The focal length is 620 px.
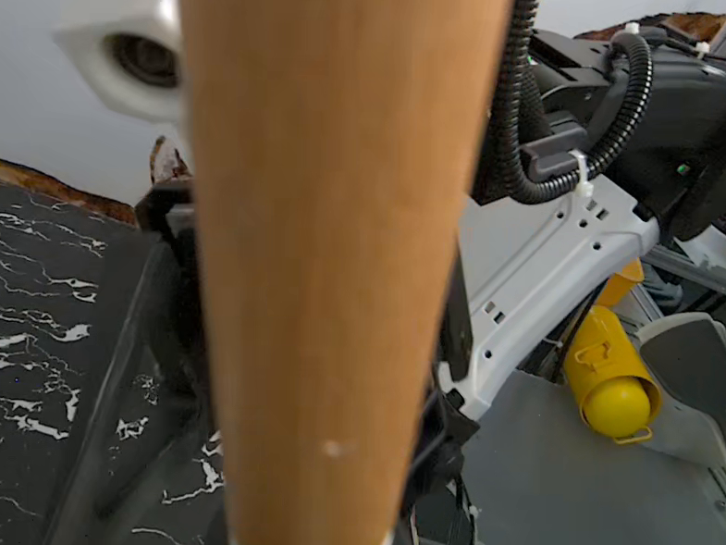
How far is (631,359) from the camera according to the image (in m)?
0.79

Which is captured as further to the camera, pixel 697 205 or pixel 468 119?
pixel 697 205

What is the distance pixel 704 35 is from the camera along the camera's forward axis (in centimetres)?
64.8

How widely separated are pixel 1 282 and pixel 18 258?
38 mm

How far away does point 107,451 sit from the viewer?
0.482ft

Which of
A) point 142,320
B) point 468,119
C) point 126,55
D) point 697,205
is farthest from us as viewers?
point 697,205

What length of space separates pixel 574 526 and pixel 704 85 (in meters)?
0.46

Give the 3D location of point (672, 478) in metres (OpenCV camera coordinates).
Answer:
(0.367, 0.224, 0.829)

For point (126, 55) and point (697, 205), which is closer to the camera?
point (126, 55)

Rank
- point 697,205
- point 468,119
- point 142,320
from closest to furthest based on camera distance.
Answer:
point 468,119, point 142,320, point 697,205

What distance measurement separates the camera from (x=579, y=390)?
814 mm

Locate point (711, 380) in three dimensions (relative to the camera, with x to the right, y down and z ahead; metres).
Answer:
(0.401, 0.110, 0.790)

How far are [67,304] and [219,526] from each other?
55.9 centimetres

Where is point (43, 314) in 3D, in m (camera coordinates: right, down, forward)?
(-0.299, 0.034, 0.562)

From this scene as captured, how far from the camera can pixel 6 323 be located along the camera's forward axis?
538mm

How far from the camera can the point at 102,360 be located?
0.15 metres

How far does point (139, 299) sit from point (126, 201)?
63.8 centimetres

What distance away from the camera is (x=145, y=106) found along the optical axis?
0.13m

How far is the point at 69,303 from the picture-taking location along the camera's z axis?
58.8cm

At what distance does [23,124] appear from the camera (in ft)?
2.22

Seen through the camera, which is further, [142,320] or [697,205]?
[697,205]

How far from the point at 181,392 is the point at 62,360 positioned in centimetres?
42.5

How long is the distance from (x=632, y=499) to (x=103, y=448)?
73.8 centimetres
